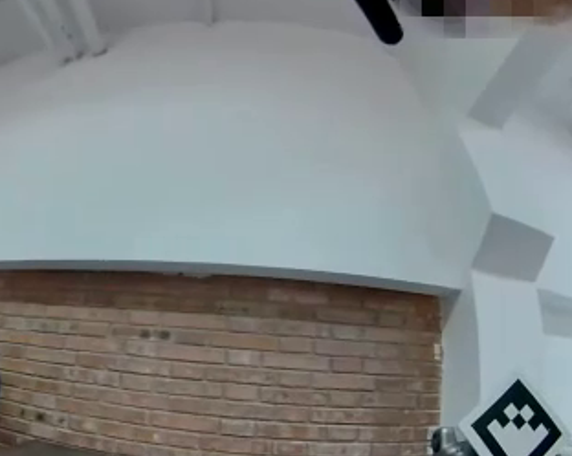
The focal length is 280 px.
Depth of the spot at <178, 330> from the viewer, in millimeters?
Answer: approximately 864 mm
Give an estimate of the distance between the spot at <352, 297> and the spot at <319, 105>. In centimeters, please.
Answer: approximately 87.6 cm
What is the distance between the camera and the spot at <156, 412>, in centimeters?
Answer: approximately 70.1 cm
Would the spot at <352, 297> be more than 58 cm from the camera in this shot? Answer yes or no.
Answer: yes
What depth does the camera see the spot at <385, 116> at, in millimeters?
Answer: approximately 1437 mm
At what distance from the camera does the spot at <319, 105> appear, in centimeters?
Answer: approximately 137.0 cm
